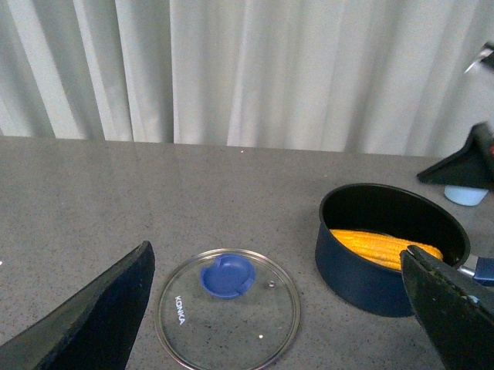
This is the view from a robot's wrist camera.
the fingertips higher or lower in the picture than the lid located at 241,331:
Higher
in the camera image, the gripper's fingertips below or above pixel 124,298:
Above
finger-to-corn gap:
31.5cm
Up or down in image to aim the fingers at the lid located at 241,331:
Down
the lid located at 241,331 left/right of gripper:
Left
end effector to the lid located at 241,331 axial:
13.2cm
